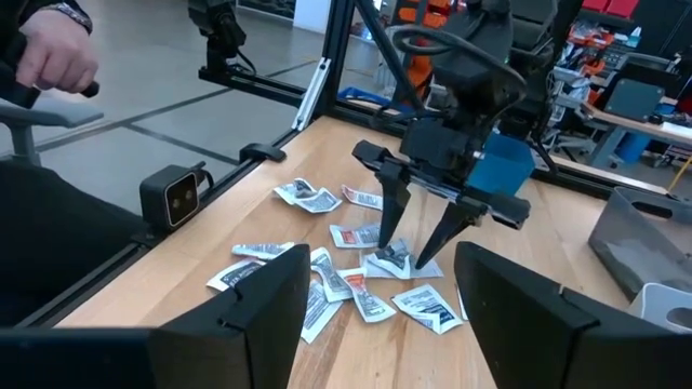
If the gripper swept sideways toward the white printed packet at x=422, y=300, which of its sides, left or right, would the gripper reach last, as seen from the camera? right
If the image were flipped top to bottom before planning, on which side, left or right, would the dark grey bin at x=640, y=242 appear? right
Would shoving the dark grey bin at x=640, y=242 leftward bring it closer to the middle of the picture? yes
